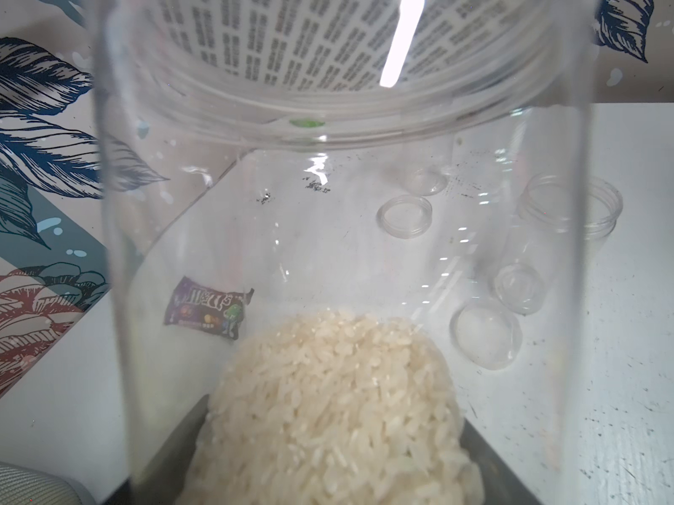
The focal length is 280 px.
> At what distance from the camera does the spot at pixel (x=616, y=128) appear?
Roughly 16.7 in
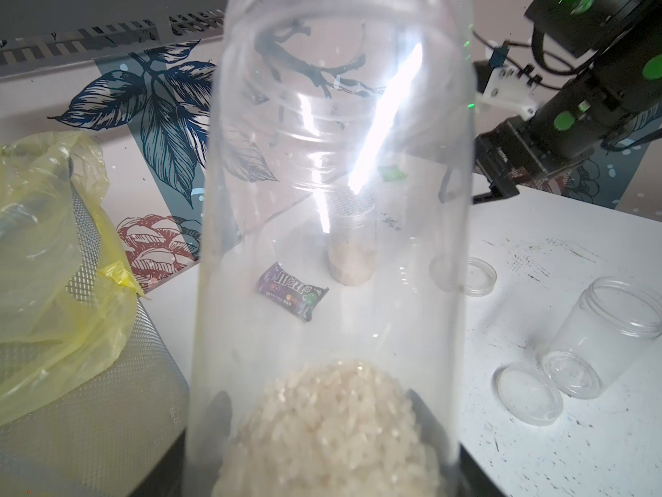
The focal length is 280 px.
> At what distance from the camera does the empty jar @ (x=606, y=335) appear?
Roughly 10.6 in
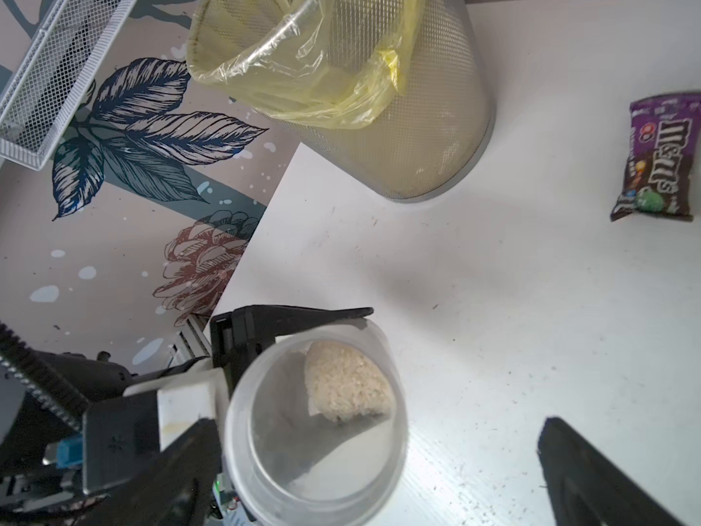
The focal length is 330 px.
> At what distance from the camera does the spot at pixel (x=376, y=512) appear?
Roughly 4.5 in
